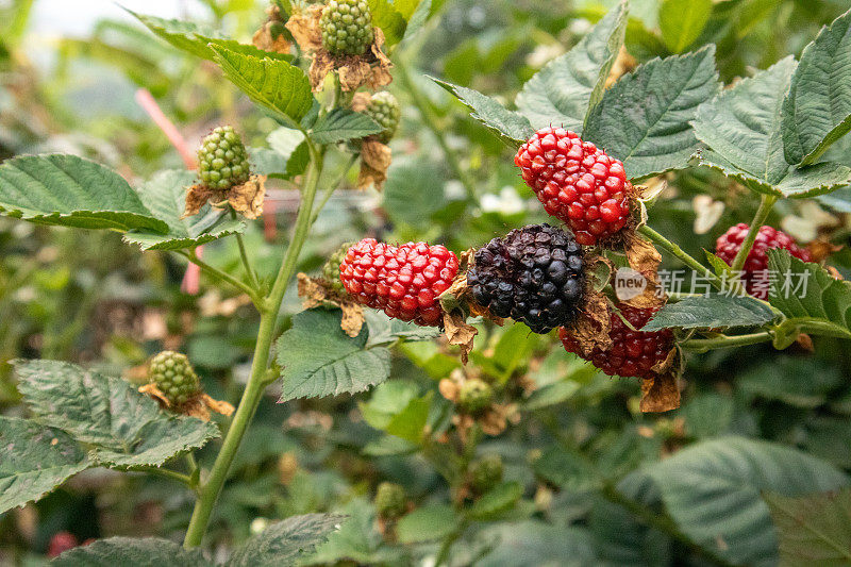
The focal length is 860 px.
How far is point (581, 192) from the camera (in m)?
0.18
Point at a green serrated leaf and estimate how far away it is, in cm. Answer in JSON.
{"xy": [107, 414], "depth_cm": 22.3}
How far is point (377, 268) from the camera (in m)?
0.20
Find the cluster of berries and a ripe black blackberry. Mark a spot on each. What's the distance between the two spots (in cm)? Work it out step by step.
Cluster of berries: at (540, 260), depth ≈ 18.1 cm
Ripe black blackberry: at (530, 277), depth ≈ 18.1 cm
Gap across the image ≈ 0.4 cm
Depth gap = 18.1 - 18.1 = 0.0 cm
Distance = √(gap across the image² + depth gap²) = √(0.4² + 0.0²) = 0.4 cm
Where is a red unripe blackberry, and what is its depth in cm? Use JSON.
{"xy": [400, 278], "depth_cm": 19.4}
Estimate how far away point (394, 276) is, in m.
0.20
